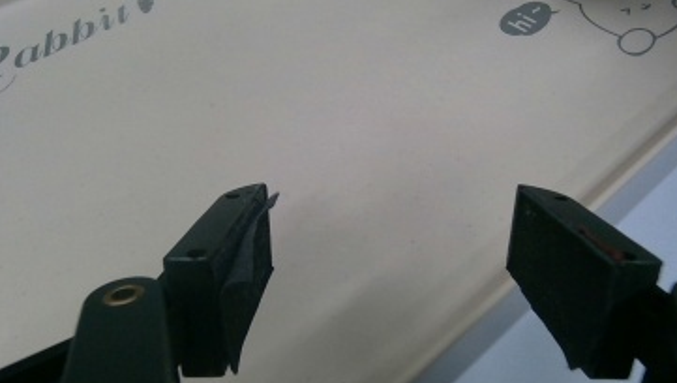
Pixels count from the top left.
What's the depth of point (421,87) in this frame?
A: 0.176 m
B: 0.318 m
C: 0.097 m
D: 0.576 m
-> A
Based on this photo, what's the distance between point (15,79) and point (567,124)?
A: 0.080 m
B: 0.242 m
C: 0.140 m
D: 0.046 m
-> B
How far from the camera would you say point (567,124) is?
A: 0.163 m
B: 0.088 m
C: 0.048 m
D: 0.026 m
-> A
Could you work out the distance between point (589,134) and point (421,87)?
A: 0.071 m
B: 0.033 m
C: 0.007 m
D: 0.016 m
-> A
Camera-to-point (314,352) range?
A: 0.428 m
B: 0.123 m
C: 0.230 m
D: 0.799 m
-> B
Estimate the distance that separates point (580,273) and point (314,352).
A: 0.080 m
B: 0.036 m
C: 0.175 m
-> A
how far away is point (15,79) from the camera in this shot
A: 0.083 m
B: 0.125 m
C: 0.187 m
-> C
